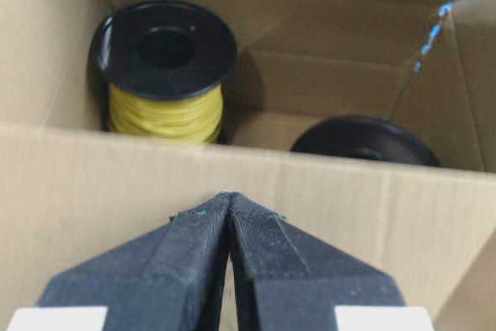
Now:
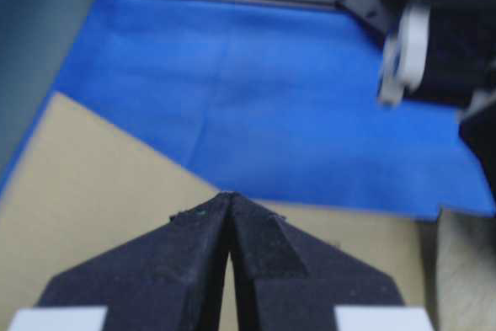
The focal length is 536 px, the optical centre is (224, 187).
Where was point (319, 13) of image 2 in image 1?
out of view
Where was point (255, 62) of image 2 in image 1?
out of view
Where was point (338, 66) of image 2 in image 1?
out of view
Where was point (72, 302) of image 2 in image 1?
on the gripper
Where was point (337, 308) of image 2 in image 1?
on the gripper
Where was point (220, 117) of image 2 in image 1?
out of view
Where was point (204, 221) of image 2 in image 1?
on the gripper
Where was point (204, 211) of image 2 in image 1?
on the gripper
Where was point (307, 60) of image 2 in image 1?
out of view
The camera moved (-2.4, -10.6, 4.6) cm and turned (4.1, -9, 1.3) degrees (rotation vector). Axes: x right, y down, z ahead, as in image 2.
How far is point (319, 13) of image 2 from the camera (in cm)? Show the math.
Same point in image 1: out of view, so can't triangulate
Estimated depth ≈ 55.2 cm
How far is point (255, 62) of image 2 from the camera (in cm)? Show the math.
Same point in image 1: out of view, so can't triangulate
Estimated depth ≈ 52.2 cm
